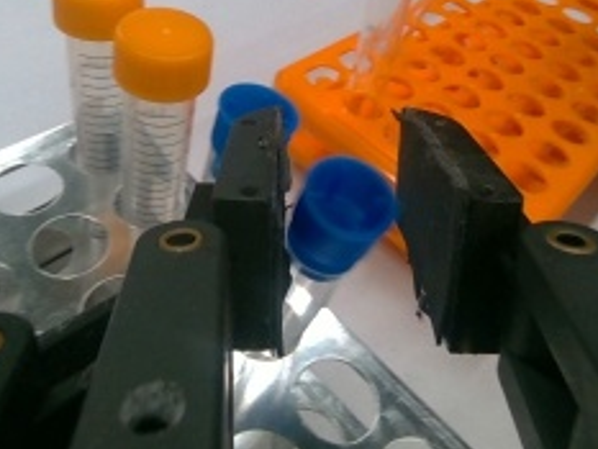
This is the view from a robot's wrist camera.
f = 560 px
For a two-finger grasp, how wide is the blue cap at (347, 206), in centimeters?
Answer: That'd be about 1.2 cm.
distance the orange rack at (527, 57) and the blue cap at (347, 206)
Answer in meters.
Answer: I'd say 0.239 m.
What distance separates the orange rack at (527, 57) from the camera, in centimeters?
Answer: Around 28.6 cm.
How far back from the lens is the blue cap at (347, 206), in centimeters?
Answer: It's roughly 8.3 cm from the lens.
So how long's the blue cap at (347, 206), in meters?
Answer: Roughly 0.018 m.
